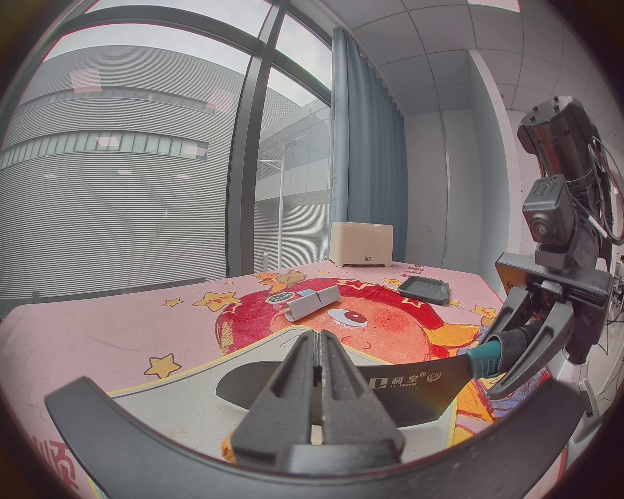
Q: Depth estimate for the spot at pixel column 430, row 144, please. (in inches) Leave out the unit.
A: 79.7
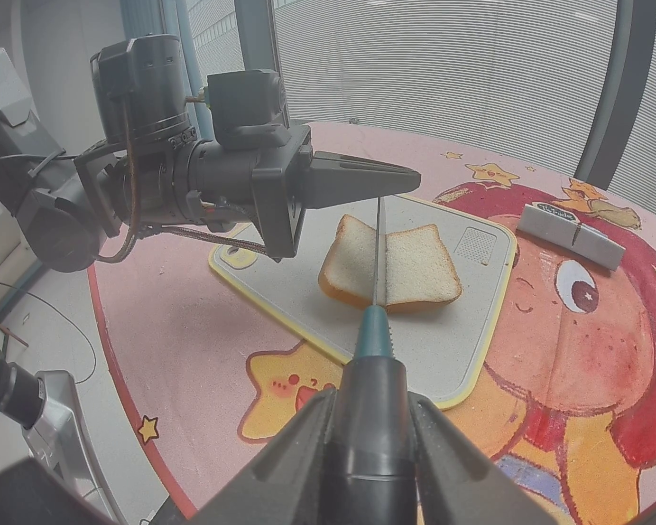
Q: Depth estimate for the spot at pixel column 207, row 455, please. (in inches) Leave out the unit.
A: 4.6
